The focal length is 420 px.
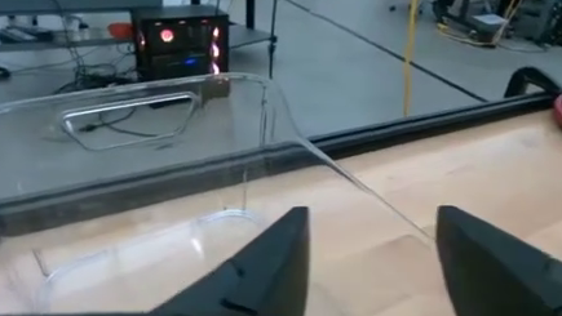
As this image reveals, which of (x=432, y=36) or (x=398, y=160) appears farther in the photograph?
(x=432, y=36)

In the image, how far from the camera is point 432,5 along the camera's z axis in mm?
4606

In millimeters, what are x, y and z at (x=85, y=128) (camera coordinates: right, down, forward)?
(-120, -19, 275)

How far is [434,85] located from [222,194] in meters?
2.883

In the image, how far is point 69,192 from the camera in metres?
0.311

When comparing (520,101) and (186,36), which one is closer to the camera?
(520,101)

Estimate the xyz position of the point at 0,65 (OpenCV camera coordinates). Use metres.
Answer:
(-1.820, -0.614, 2.955)

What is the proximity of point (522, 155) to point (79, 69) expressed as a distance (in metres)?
2.781

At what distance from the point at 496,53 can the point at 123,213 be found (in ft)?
13.347

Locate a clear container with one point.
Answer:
(111, 170)

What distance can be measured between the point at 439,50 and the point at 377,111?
156.5 cm

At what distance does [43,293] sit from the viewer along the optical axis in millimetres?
263

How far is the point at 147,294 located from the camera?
0.263 metres

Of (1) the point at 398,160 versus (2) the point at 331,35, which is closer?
(1) the point at 398,160

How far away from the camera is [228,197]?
34.4cm

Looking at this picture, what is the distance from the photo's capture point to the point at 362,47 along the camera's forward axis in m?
3.584

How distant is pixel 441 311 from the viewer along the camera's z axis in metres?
0.255

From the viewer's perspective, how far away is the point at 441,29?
14.128 feet
